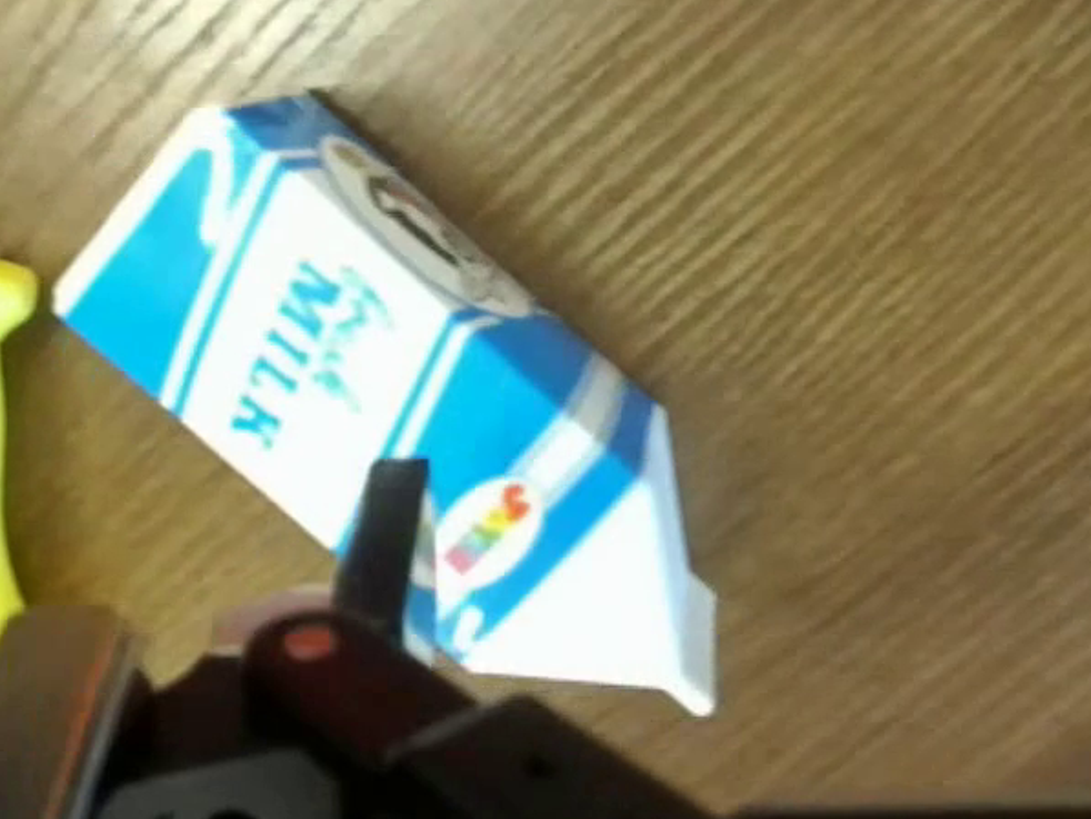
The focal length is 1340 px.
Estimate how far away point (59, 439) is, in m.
0.243
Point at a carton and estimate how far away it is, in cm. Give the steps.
Pixel: (417, 403)
Edge pixels: (142, 172), (717, 687)
Size in the image = √((717 - 142)² + (687 - 172)²) = 772 px
True size ≈ 11.1 cm
Distance = focal length × true size / size in the image = 1340 × 11.1 / 772 = 19.3 cm
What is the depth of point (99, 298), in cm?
18.8
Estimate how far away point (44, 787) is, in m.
0.096
